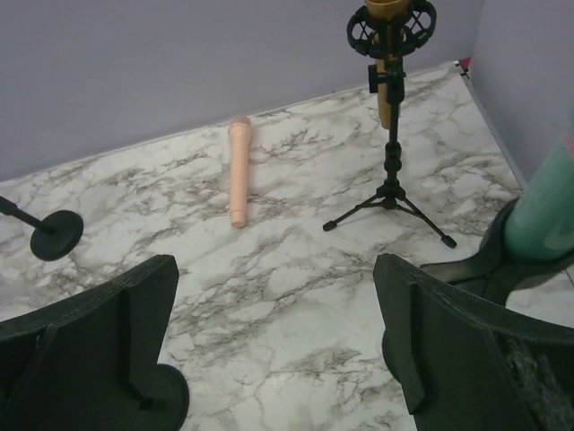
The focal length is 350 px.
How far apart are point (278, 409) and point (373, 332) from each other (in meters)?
0.166

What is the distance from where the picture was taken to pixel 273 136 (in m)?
0.707

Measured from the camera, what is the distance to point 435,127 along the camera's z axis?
0.631 meters

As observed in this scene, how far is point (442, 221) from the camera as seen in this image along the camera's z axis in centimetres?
54.7

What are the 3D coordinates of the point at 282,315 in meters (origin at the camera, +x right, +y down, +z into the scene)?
(-0.010, 0.148, 0.533)

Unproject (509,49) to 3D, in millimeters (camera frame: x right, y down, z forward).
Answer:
(357, -271, 563)

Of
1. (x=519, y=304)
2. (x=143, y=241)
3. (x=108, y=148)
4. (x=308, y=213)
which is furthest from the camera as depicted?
(x=108, y=148)

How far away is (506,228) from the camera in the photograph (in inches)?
7.66

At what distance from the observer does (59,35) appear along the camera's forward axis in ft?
1.878

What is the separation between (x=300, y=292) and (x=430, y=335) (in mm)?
460

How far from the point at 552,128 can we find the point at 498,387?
57.7cm

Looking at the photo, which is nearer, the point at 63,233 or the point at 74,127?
the point at 63,233

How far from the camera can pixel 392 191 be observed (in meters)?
0.515

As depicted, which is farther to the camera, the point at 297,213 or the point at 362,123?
the point at 362,123

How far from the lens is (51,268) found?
2.212 ft

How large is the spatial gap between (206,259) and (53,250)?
32.3 centimetres

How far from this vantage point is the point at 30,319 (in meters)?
0.082

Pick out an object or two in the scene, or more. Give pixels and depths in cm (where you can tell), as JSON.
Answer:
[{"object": "black tripod stand", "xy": [390, 174]}, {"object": "teal microphone", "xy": [543, 201], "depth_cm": 15.7}, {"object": "gold microphone", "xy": [385, 102]}]
